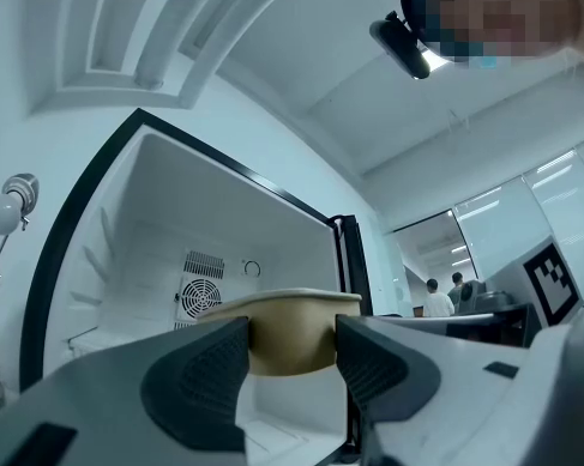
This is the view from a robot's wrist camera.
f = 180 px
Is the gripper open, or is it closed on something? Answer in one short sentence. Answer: The gripper is closed on an object, with its jaws held apart by it.
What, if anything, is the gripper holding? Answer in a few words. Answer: A tan, bowl-like container
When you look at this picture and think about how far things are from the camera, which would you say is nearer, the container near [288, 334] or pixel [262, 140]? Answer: The container near [288, 334] is the nearer one.
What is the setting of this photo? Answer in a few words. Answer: A white room, facing an open fridge or freezer
